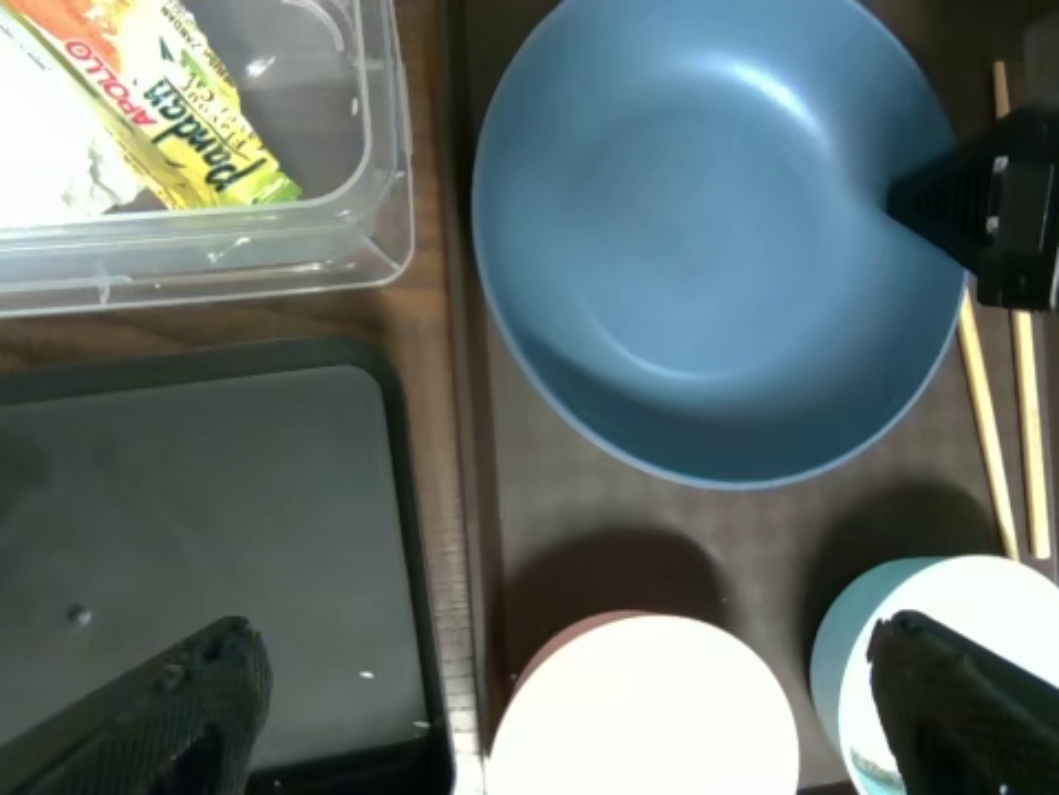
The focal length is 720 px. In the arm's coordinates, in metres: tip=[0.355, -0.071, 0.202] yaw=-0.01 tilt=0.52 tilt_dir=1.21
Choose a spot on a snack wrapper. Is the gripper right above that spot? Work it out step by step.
Snack wrapper: pixel (129, 45)
Spot straight below the gripper: (464, 494)
Error right in the image ≈ -0.118 m
Error up in the image ≈ 0.157 m
Image right, in the arm's axes = (cos(yaw), sin(yaw)) = (cos(-0.01), sin(-0.01)) = (1.000, -0.010)
Image up, in the arm's axes = (-sin(yaw), cos(yaw)) = (0.010, 1.000)
Move = error right × image right + error up × image up = -0.118 × (1.000, -0.010) + 0.157 × (0.010, 1.000) = (-0.116, 0.158) m
Goal = tip + move = (0.355, -0.071) + (-0.116, 0.158) = (0.239, 0.087) m
Length of the move = √((-0.116)² + 0.158²) = 0.196 m
Lined up (within 0.02 m)? 0.196 ≥ 0.02, so no
